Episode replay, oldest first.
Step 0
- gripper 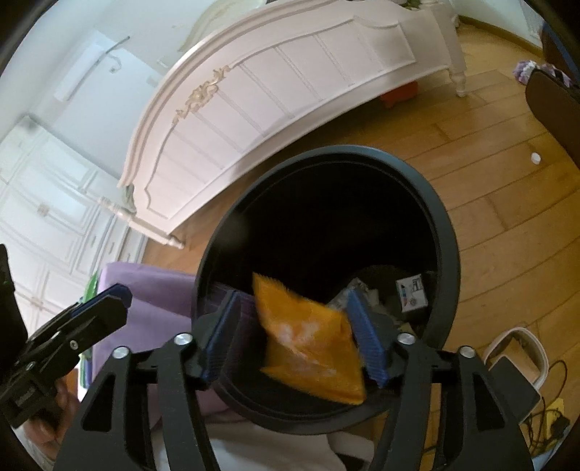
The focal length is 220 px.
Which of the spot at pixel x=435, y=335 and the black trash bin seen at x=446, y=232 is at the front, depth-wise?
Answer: The spot at pixel x=435, y=335.
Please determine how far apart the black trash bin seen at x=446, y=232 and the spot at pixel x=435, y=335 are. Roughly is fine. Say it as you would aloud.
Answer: Six centimetres.
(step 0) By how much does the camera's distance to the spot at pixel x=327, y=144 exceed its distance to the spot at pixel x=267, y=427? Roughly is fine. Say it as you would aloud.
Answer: Eighty-three centimetres.
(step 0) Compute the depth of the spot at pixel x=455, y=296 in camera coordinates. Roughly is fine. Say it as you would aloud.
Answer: Ten centimetres.
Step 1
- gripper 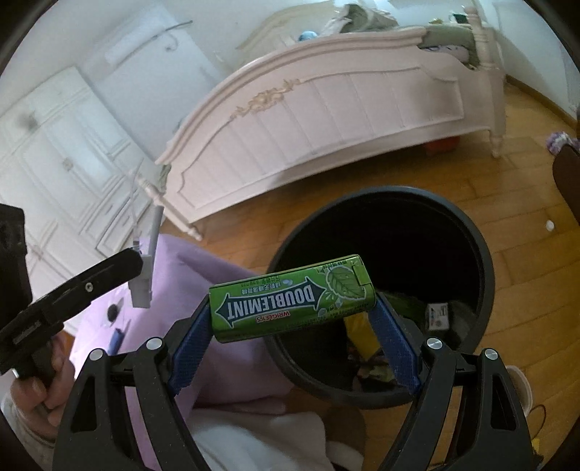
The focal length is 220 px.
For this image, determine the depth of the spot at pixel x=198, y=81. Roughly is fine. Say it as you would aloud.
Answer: Two hundred fifteen centimetres.
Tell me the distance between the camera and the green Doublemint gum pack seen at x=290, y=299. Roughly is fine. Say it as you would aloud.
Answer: Ten centimetres.
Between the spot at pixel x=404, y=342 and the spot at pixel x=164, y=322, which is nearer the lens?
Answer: The spot at pixel x=404, y=342.
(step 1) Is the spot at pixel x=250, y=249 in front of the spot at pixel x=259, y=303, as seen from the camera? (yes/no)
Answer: No.
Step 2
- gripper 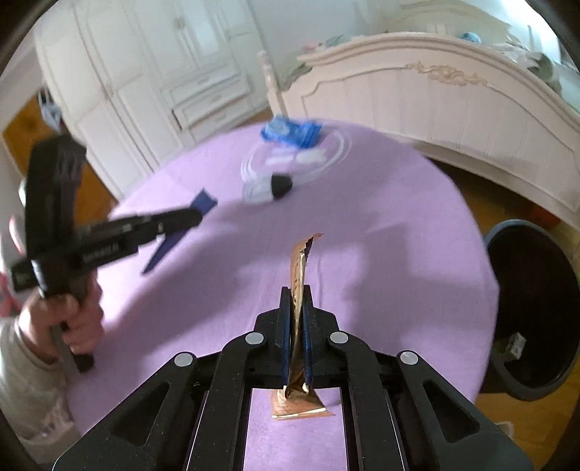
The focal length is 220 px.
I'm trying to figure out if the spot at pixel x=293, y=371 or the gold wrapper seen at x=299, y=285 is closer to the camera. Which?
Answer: The spot at pixel x=293, y=371.
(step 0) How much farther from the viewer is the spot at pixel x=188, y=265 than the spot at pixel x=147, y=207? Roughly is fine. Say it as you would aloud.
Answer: Nineteen centimetres.
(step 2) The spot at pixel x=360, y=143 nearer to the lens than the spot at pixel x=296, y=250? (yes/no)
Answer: No.
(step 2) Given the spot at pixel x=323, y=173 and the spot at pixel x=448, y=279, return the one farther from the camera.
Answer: The spot at pixel x=323, y=173.
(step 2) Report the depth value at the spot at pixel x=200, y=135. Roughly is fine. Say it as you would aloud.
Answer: One hundred ninety centimetres.
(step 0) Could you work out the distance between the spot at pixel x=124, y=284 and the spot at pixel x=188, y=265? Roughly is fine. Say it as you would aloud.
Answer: One hundred fourteen centimetres.
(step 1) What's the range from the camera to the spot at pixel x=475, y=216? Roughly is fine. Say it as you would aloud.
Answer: Sixty centimetres.
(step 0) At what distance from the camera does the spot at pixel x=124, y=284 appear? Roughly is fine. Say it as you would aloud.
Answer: Twenty-three centimetres.
